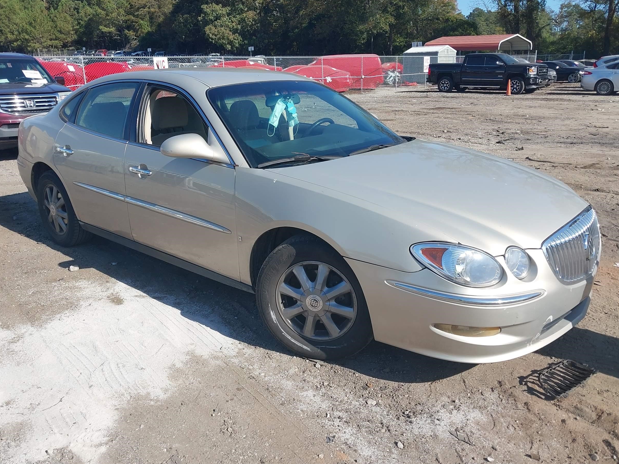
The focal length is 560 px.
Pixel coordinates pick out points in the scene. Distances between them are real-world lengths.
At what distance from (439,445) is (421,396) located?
0.42 metres

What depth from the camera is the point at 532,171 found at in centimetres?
410

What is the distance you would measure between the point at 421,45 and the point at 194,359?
162 ft

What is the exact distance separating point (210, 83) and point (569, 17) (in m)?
67.7

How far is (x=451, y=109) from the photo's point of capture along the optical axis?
19.1 m

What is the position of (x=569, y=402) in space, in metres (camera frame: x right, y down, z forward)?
(1.40, 0.92, 3.06)

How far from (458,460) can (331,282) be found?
1.18 m

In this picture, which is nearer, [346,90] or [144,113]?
[144,113]

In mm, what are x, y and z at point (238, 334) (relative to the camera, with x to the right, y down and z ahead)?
(-492, 711, 3896)

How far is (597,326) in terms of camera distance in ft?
12.7

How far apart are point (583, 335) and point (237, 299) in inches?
97.6

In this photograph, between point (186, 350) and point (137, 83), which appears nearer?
point (186, 350)

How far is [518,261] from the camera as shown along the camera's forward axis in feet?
9.56

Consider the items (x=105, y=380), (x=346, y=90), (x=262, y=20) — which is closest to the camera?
(x=105, y=380)

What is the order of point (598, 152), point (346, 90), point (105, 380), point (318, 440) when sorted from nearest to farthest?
point (318, 440), point (105, 380), point (598, 152), point (346, 90)

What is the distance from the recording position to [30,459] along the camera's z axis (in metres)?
2.72

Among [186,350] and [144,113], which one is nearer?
[186,350]

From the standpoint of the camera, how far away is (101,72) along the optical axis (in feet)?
67.5

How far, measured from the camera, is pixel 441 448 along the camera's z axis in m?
2.76

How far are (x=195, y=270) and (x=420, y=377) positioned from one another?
180 cm

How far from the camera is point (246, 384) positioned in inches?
131

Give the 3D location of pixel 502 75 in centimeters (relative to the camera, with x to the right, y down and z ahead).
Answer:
(871, -706, 2549)

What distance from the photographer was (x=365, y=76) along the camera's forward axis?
98.2ft
